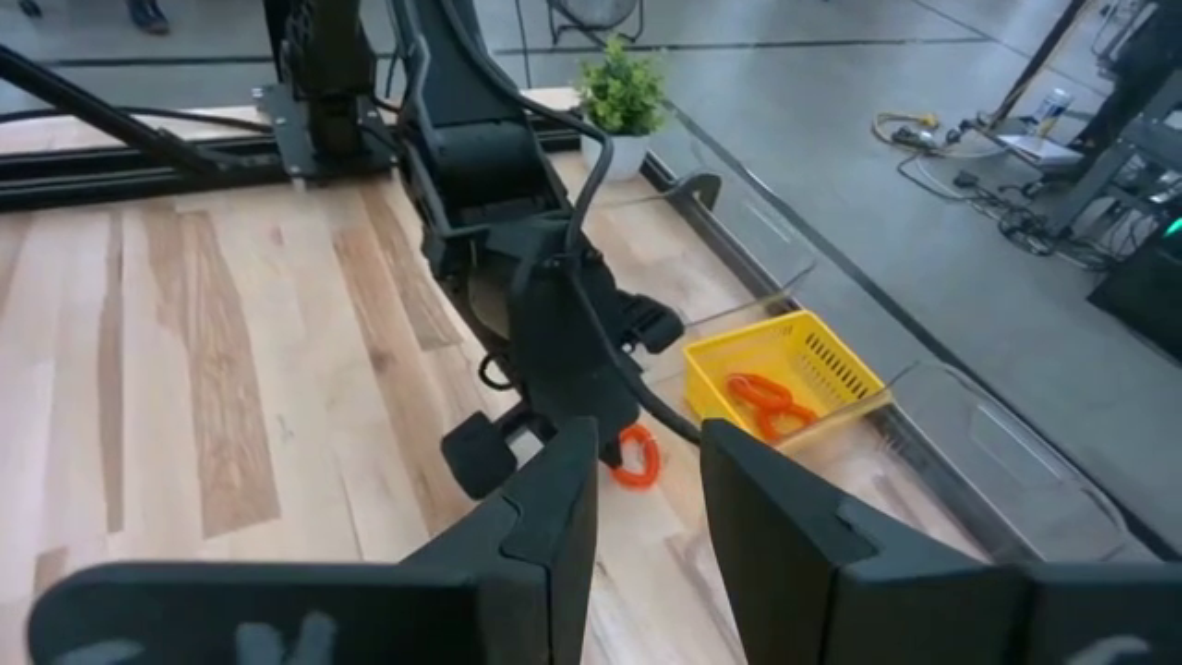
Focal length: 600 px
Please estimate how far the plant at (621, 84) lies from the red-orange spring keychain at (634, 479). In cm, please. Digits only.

44.6

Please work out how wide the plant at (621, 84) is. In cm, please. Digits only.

9.8

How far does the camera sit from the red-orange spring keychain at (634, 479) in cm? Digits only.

46.9

